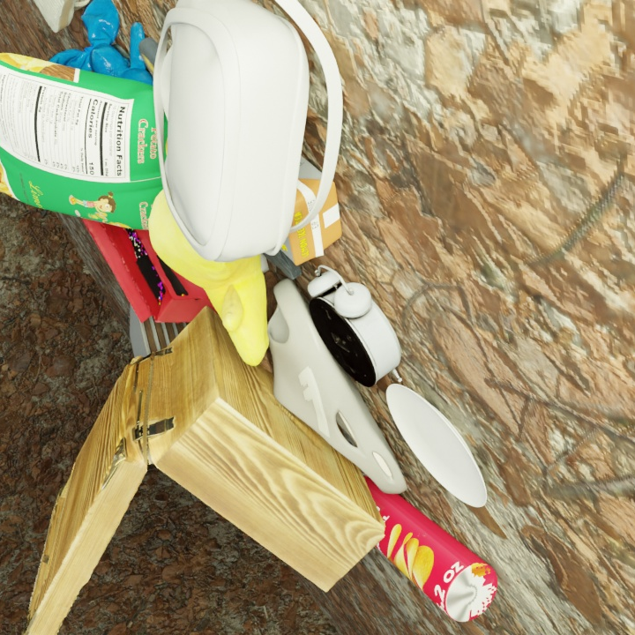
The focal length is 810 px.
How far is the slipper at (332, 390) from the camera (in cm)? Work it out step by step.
Edges: (275, 284), (400, 493)
Actual size parallel to the image plane ≈ 25.6 cm
Size in pixels = sqrt((400 - 275)^2 + (493 - 284)^2) = 244 px
Depth = focal length * actual size / size in pixels = 810 * 25.6 / 244 = 85.0 cm
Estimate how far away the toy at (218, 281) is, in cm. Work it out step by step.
Edges: (152, 203), (268, 344)
Actual size parallel to the image plane ≈ 17.6 cm
Size in pixels = sqrt((268 - 152)^2 + (344 - 203)^2) = 183 px
Depth = focal length * actual size / size in pixels = 810 * 17.6 / 183 = 77.9 cm
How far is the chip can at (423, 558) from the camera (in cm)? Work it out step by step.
Edges: (365, 478), (498, 584)
Actual size parallel to the image plane ≈ 19.5 cm
Size in pixels = sqrt((498 - 365)^2 + (584 - 478)^2) = 170 px
Depth = focal length * actual size / size in pixels = 810 * 19.5 / 170 = 92.9 cm
